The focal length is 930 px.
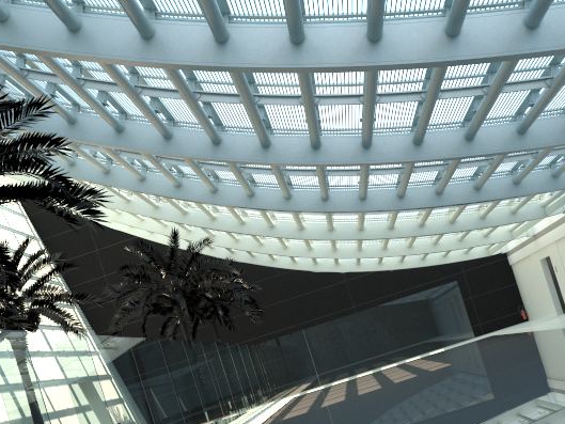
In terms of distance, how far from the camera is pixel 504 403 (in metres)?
11.1

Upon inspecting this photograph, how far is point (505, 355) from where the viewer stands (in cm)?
2128

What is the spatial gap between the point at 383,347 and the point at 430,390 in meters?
23.5

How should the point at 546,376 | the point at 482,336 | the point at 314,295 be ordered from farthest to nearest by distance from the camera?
1. the point at 314,295
2. the point at 482,336
3. the point at 546,376

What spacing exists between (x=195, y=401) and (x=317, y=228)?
31.3ft

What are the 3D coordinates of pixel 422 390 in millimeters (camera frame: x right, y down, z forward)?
(2761, 3495, 18085)

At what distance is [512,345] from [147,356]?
35.7 ft

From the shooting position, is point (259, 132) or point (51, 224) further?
point (51, 224)

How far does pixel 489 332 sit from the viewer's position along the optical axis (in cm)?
4166

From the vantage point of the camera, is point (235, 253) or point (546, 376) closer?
point (546, 376)

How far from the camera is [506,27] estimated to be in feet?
39.2

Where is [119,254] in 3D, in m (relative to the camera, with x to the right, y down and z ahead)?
(-7.61, 2.00, 43.45)

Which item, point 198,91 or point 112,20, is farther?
point 198,91

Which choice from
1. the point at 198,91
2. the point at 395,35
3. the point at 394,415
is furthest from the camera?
the point at 198,91

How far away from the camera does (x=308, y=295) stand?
42533mm

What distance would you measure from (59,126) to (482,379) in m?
9.40

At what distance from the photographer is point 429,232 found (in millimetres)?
29864

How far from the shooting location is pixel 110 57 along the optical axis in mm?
12281

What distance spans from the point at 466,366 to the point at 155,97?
9731 millimetres

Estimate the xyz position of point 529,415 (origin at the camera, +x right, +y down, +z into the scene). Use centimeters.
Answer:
(249, 205, 925)

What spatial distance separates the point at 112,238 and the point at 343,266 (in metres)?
10.8

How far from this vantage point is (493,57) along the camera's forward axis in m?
11.9

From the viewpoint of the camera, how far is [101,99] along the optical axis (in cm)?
1703
